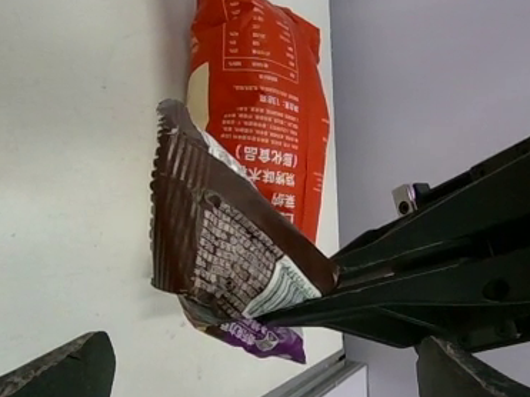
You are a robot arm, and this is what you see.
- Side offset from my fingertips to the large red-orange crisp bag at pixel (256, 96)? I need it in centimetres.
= 1.7 to the left
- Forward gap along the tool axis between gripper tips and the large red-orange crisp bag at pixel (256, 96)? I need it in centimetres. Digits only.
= 30.9
